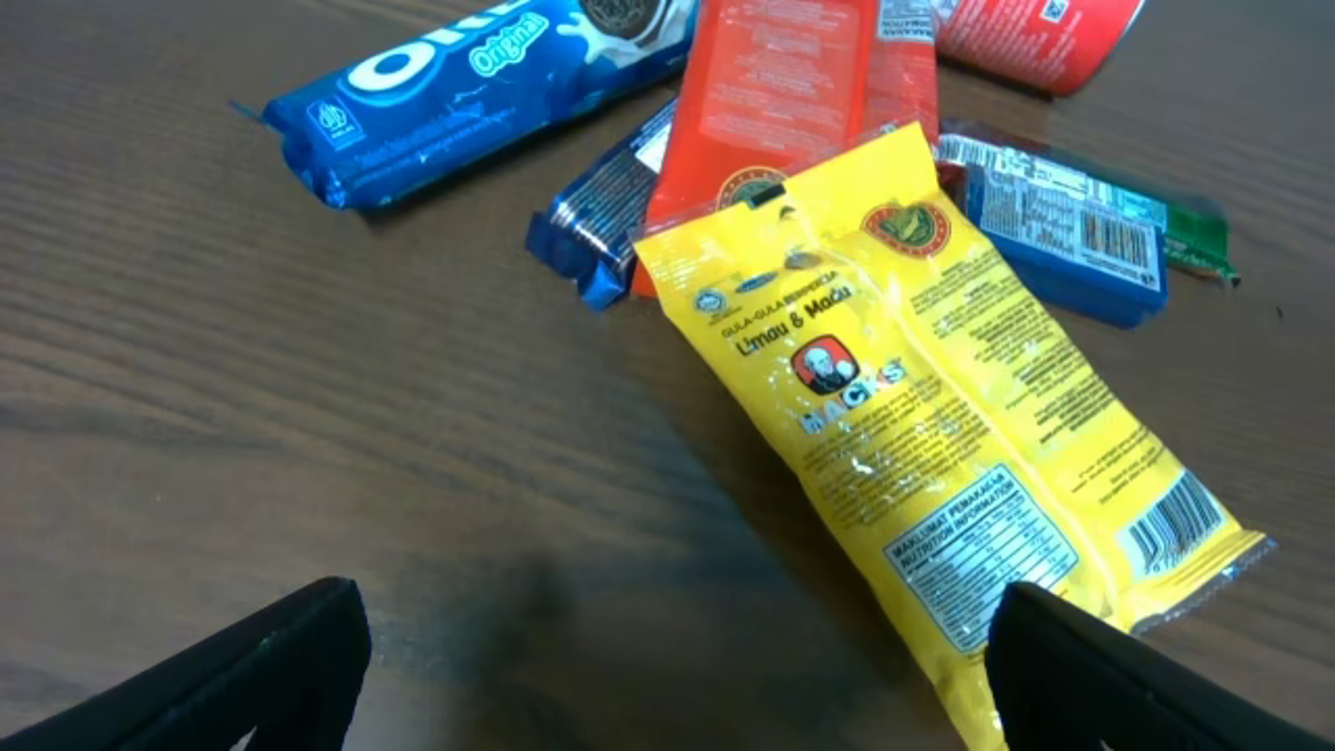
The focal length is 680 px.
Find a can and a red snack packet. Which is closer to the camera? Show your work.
Can: pixel (1039, 42), depth ~ 27.6 cm
Red snack packet: pixel (808, 69), depth ~ 23.0 cm
Comparison: 23.0 < 27.6
Closer to the camera: red snack packet
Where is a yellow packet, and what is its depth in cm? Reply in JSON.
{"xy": [989, 478], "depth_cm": 17.7}
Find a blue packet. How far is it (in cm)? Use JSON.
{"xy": [591, 220], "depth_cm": 21.6}
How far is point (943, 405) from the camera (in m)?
0.18
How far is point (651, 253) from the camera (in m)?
0.19
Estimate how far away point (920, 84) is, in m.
0.23
